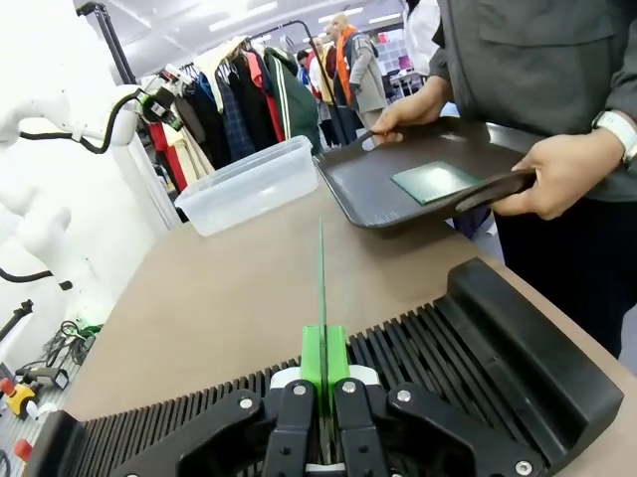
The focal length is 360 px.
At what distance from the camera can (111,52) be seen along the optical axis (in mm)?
1756

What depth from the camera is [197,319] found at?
0.46m

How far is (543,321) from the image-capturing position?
0.20 metres

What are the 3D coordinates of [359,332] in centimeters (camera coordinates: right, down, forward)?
(3.5, 7.3, 30.2)

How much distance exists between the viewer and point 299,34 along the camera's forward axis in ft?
19.63

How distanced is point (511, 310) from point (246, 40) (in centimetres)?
207.9

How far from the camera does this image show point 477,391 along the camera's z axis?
20.6 centimetres

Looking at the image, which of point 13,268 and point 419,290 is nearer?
point 419,290

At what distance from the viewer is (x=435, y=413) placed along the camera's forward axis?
0.320 ft

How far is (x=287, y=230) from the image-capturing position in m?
0.63

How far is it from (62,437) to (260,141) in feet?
5.80

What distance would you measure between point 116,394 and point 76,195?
184.3cm

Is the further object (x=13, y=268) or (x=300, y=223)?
(x=13, y=268)

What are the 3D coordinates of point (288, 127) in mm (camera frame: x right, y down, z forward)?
(-160, -615, 1766)

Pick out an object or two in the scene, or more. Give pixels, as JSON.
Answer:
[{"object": "PCB", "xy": [321, 287]}]

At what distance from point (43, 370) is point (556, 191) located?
42.80 inches

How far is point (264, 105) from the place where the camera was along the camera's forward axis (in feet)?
5.85

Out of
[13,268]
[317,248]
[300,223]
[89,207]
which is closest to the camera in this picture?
[317,248]
